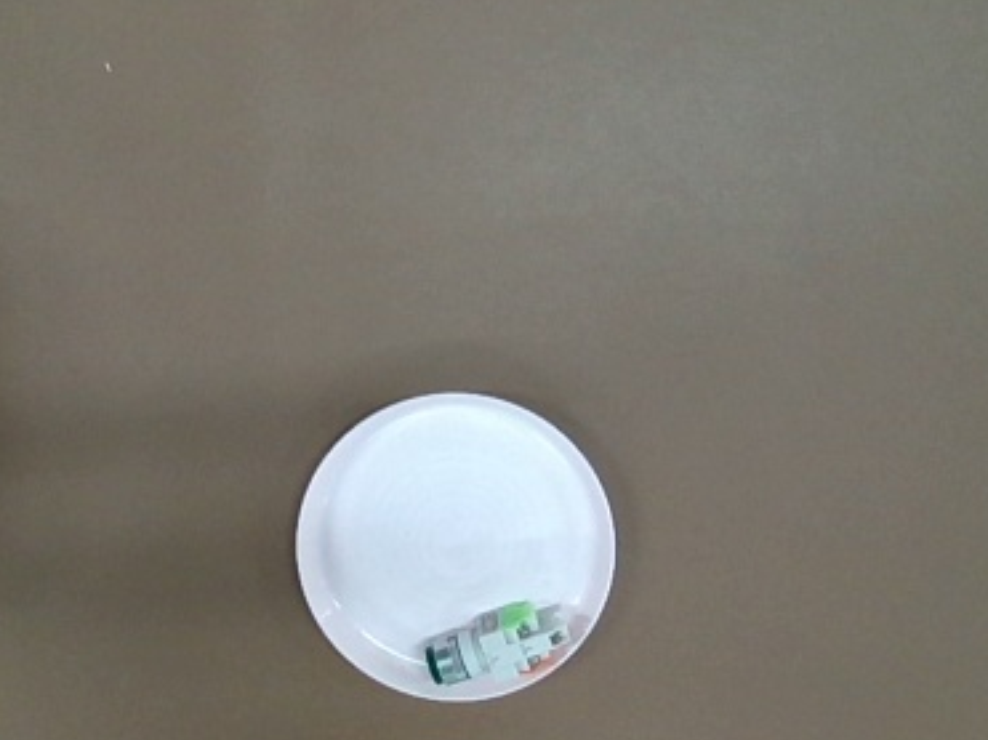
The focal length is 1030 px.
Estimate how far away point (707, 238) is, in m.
0.581
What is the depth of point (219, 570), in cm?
62.5
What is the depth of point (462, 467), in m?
0.604
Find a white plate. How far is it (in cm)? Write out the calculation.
Position in the image: (451, 507)
Edge pixels: (296, 548), (613, 548)
Apparent span = 613 - 296 = 317 px
Physical span ≈ 18.5 cm
Distance from the camera = focal length · physical span / apparent span = 1030 · 18.5 / 317 = 60.1 cm
